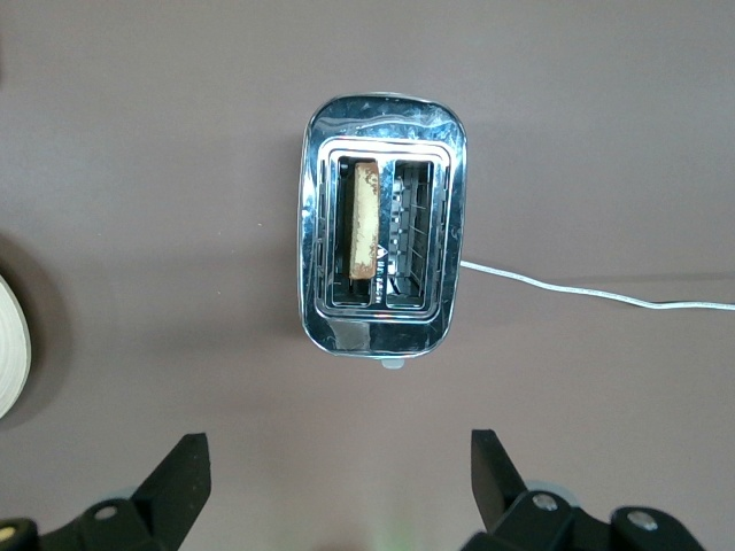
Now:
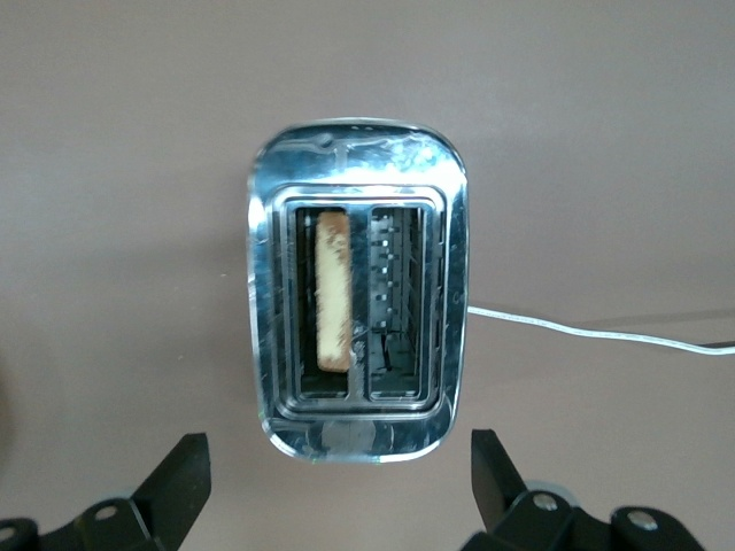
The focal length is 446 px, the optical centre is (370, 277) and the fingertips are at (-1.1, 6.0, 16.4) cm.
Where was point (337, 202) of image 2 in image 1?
[370, 154]
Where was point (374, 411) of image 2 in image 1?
[389, 316]
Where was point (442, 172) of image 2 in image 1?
[449, 136]
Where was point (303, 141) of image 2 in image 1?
[348, 107]
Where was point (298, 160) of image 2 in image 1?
[343, 120]
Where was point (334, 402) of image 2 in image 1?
[358, 309]
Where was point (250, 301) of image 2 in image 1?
[301, 225]
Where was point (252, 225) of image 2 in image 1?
[305, 167]
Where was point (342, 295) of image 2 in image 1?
[375, 216]
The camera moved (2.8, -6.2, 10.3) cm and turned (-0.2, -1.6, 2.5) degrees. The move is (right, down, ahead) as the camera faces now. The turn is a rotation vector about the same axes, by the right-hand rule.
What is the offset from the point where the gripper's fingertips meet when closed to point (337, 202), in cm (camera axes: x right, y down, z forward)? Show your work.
In image 1: (370, 154)
Lens distortion: small
Without the rotation = (370, 154) rotated by (0.2, 1.6, -2.5) degrees = (377, 152)
Shift in y = 152 - 202 = -50 px
Pixels from centre = 152 - 277 = -125 px
Depth = (focal length · move down - pixels from centre · move ahead) / shift = (446 · (-6.2) - (-125) · 10.3) / (-50) = (-2765.2 - (-1287.5)) / (-50) = -1477.7 / (-50) = 29.6 cm
Right of the camera = (x - centre x) · depth / focal length = (337 - 370) · 29.6 / 446 = -2.2 cm
Down from the camera = (y - centre y) · depth / focal length = (202 - 277) · 29.6 / 446 = -5.0 cm
Offset = (right, down, depth) - fingertips = (-2.2, -5.0, 29.6) - (-1.1, 6.0, 16.4) = (-1.1, -11.0, 13.2) cm
Is that point where the fingertips would close? no
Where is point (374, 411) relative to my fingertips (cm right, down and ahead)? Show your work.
In image 1: (389, 316)
Lens distortion: small
Without the rotation = (389, 316) rotated by (0.2, 1.6, -2.5) degrees = (403, 313)
Shift in y = 313 - 411 = -98 px
Pixels from centre = 313 - 277 = 36 px
Depth = (focal length · move down - pixels from centre · move ahead) / shift = (446 · (-6.2) - 36 · 10.3) / (-98) = (-2765.2 - 370.8) / (-98) = -3136 / (-98) = 32.0 cm
Right of the camera = (x - centre x) · depth / focal length = (374 - 370) · 32.0 / 446 = 0.3 cm
Down from the camera = (y - centre y) · depth / focal length = (411 - 277) · 32.0 / 446 = 9.6 cm
Offset = (right, down, depth) - fingertips = (0.3, 9.6, 32.0) - (-1.1, 6.0, 16.4) = (1.4, 3.6, 15.6) cm
Is that point where the fingertips would close? no
